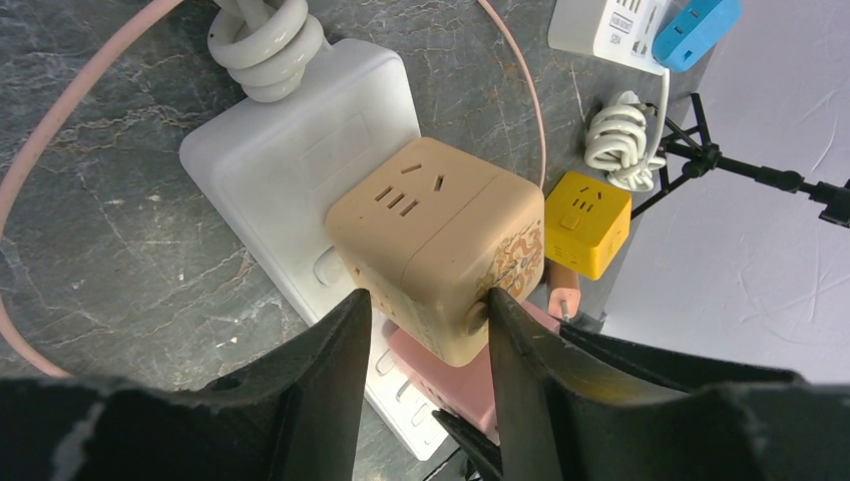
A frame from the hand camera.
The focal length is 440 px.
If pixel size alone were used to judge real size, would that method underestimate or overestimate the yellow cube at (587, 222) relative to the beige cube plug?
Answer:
Underestimate
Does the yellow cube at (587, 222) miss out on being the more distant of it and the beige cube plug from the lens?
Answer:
No
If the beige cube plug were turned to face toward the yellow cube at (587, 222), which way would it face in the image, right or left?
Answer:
Right
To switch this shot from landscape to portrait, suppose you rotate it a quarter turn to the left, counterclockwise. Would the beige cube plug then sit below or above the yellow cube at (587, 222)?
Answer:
Below
